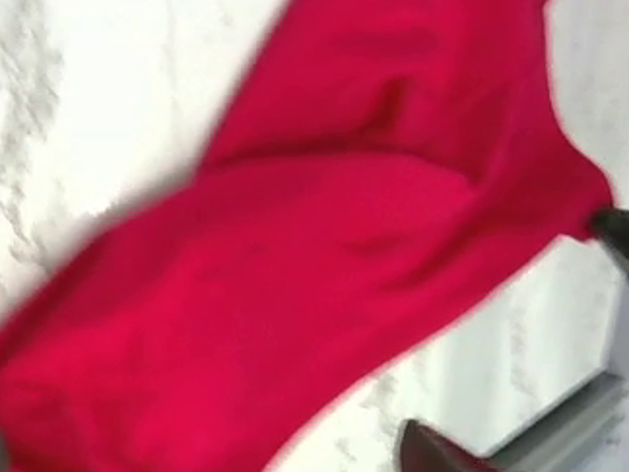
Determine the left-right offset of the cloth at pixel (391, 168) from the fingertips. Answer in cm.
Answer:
8.7 cm to the right
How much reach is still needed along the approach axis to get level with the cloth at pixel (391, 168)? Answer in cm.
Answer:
20.2 cm
